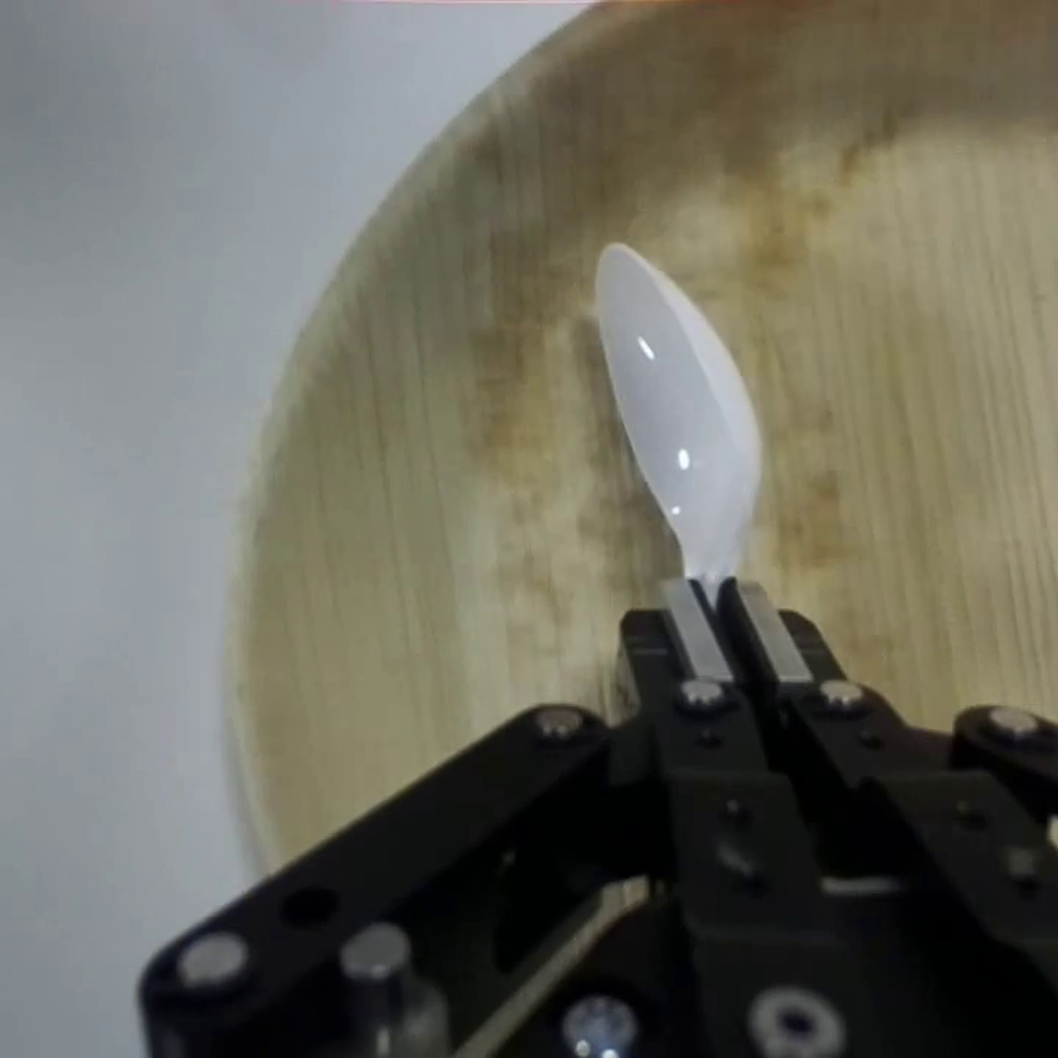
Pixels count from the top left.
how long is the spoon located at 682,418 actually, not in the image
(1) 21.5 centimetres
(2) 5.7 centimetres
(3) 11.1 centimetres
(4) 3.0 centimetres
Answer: 2
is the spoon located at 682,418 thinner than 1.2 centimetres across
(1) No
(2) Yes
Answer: 1
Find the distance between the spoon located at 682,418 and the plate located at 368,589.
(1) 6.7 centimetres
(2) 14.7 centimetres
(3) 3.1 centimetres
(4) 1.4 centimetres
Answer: 1
